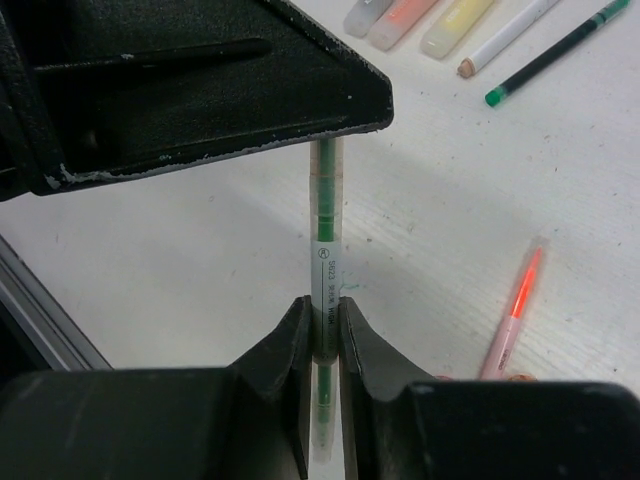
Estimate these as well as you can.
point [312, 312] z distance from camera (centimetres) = 13.1
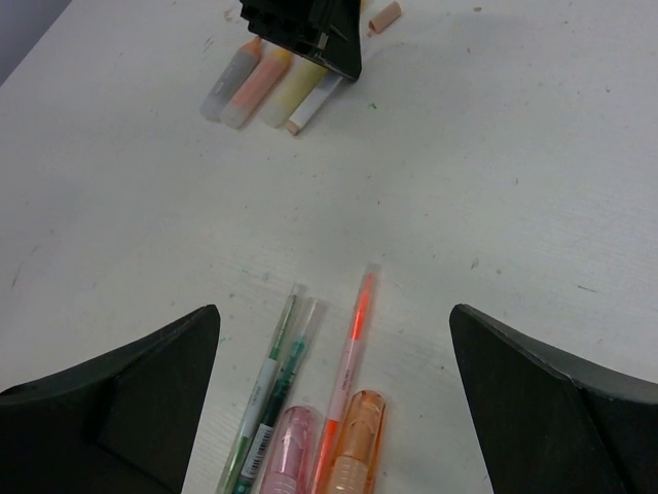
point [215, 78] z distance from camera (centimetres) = 40.2
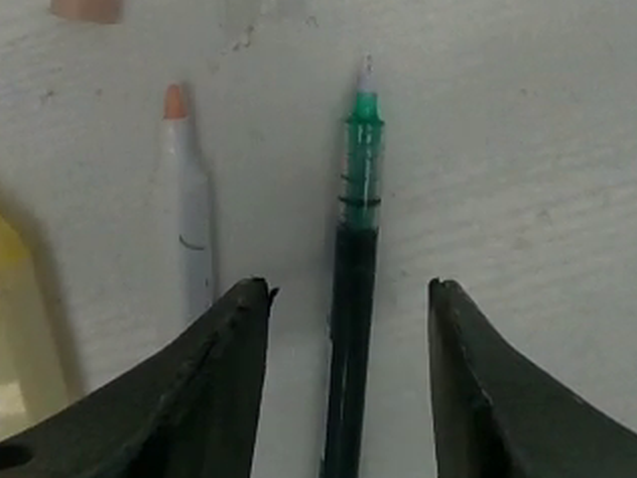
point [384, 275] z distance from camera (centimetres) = 18.7
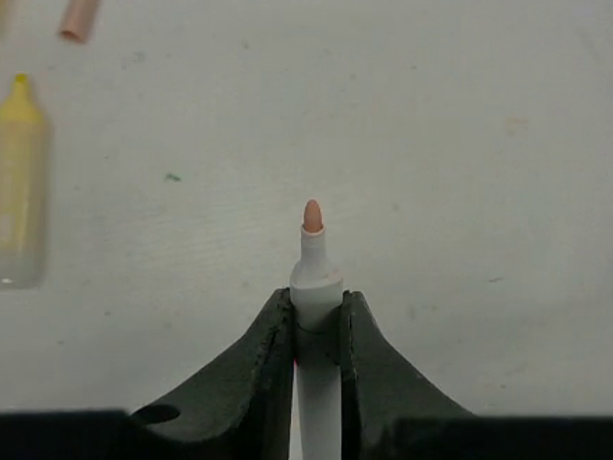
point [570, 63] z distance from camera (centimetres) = 37.9
